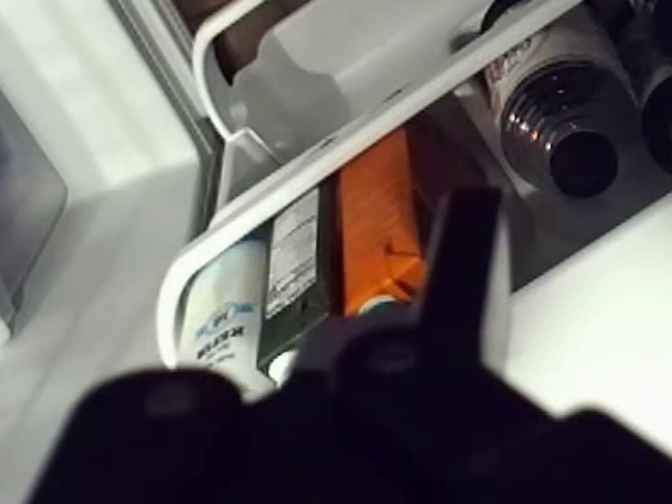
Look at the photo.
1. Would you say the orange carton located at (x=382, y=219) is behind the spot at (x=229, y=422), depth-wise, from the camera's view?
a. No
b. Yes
b
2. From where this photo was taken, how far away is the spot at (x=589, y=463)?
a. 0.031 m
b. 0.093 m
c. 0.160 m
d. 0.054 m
b
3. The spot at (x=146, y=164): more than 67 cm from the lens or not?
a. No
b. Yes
b
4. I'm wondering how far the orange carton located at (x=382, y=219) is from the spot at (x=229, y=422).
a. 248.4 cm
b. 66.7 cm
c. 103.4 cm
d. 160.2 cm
b
